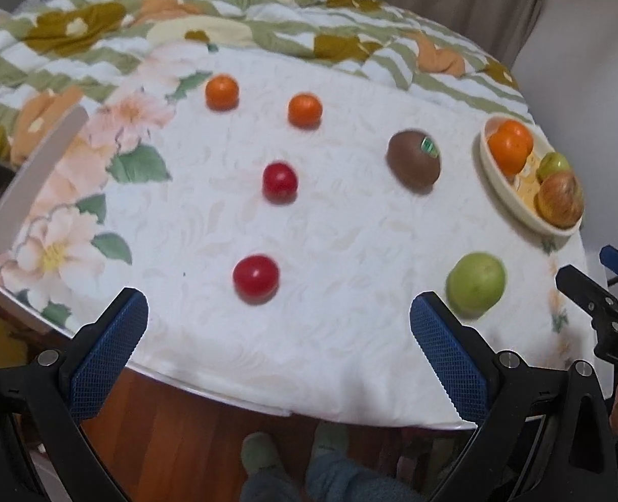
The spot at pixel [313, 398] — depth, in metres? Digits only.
0.204
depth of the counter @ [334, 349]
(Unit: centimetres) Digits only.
22.4
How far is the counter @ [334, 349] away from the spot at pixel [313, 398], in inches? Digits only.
1.6
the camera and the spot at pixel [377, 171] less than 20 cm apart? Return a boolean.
False
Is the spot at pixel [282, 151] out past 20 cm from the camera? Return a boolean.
True
